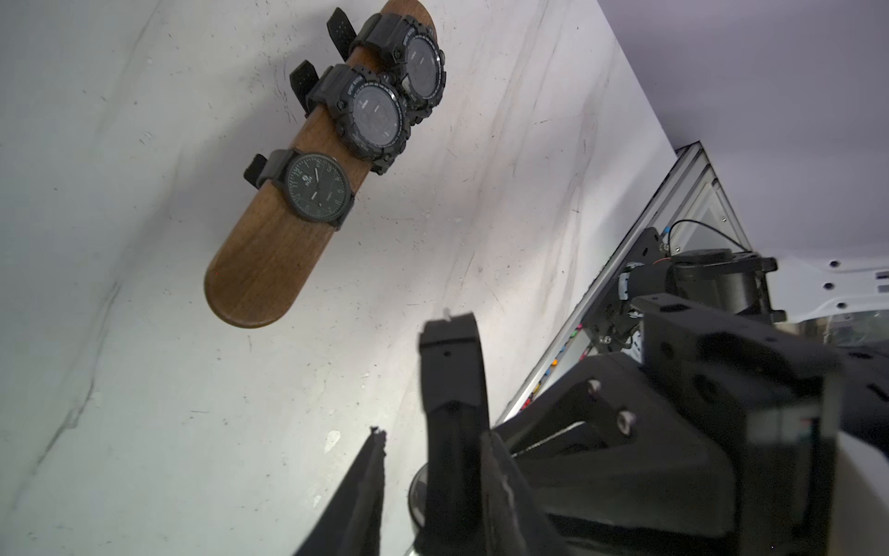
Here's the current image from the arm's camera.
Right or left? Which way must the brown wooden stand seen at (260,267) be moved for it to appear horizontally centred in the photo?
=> right
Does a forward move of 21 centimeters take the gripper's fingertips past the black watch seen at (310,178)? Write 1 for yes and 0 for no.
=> 1
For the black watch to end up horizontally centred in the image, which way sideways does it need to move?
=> right
